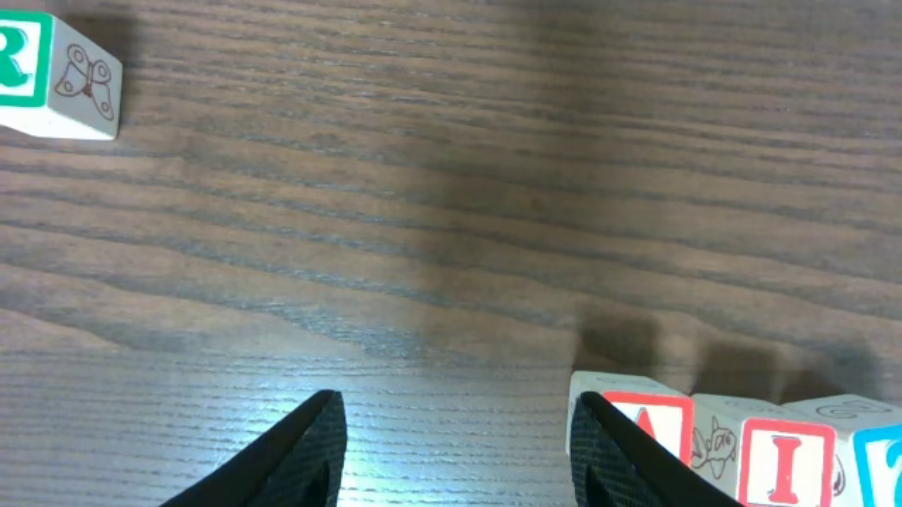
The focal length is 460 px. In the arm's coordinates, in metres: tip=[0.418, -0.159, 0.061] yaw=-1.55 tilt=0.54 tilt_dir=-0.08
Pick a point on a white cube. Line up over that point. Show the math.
White cube: at (866, 420)
Going straight down, the gripper lands at: (439, 363)
Error right in the picture ~ 0.136 m
Error up in the picture ~ -0.014 m
Picture right, in the arm's axes = (cos(yaw), sin(yaw)) = (cos(-1.55), sin(-1.55)) = (0.021, -1.000)
Picture up, in the arm's axes = (-sin(yaw), cos(yaw)) = (1.000, 0.021)
Move = error right * picture right + error up * picture up = 0.136 * (0.021, -1.000) + (-0.014) * (1.000, 0.021) = (-0.011, -0.136) m
Target = tip + move = (0.418, -0.159) + (-0.011, -0.136) = (0.407, -0.295) m
Length of the move = sqrt((-0.011)**2 + (-0.136)**2) = 0.136 m
Lined up before the move (within 0.02 m)? 0.136 >= 0.02, so no
